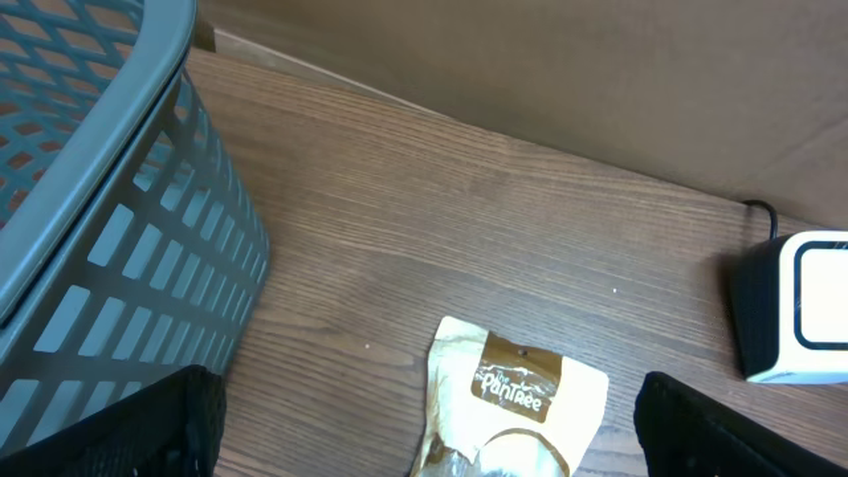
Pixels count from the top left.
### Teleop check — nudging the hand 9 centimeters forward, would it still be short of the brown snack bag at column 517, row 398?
yes

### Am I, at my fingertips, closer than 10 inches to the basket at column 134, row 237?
yes

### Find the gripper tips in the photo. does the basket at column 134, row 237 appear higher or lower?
higher

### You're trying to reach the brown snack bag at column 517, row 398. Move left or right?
right

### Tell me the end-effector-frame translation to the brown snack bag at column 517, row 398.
right by 7.6 centimeters; down by 20.3 centimeters; forward by 19.2 centimeters

